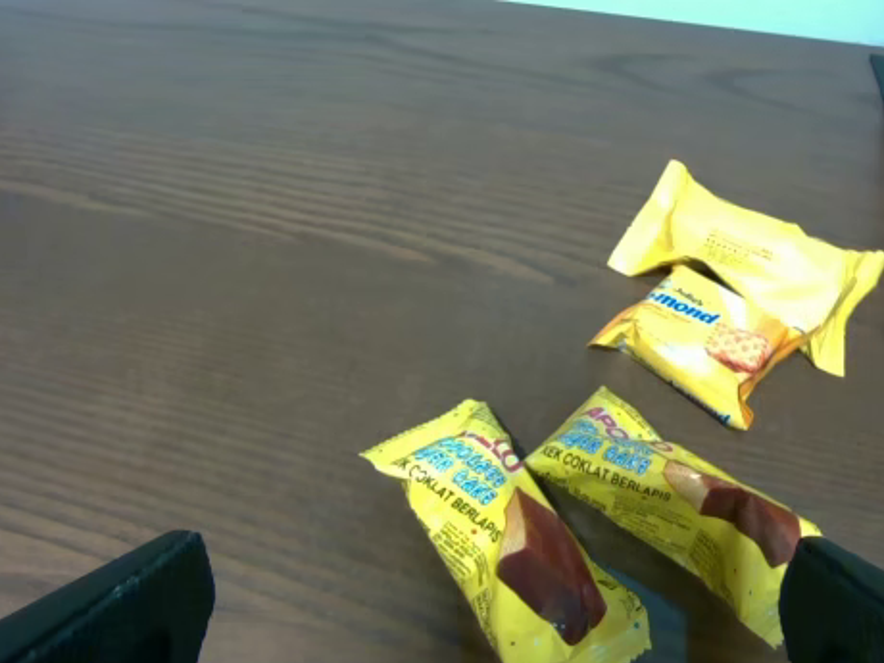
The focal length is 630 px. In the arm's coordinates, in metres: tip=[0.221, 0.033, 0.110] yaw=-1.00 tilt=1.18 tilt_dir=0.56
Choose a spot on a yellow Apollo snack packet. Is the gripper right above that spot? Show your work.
Yellow Apollo snack packet: pixel (806, 277)
Going straight down, the gripper lands: below the picture
Error right in the picture: about 0.144 m
Error up in the picture: about 0.172 m
Picture right, in the arm's axes = (cos(yaw), sin(yaw)) = (cos(-1.00), sin(-1.00)) = (0.540, -0.841)
Picture up, in the arm's axes = (-sin(yaw), cos(yaw)) = (0.841, 0.540)
Move = error right * picture right + error up * picture up = 0.144 * (0.540, -0.841) + 0.172 * (0.841, 0.540) = (0.222, -0.028) m
Goal = tip + move = (0.221, 0.033) + (0.222, -0.028) = (0.443, 0.005) m
Distance to move = sqrt(0.222^2 + (-0.028)^2) = 0.224 m
Lined up (within 0.02 m)? 0.224 >= 0.02, so no
